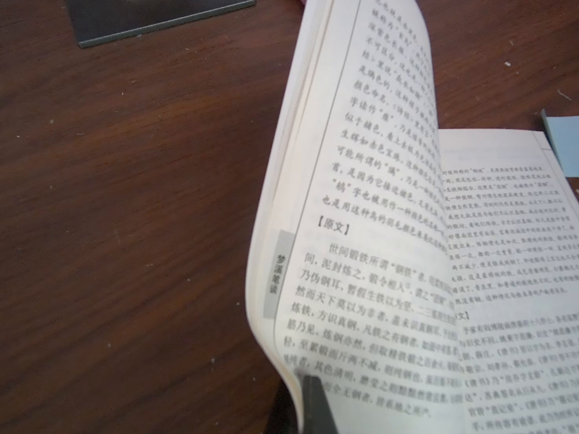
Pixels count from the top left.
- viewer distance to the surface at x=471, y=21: 23.5 cm
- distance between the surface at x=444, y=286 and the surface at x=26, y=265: 21.7 cm
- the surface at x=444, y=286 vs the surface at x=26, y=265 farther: the surface at x=26, y=265
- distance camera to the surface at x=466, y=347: 13.3 cm
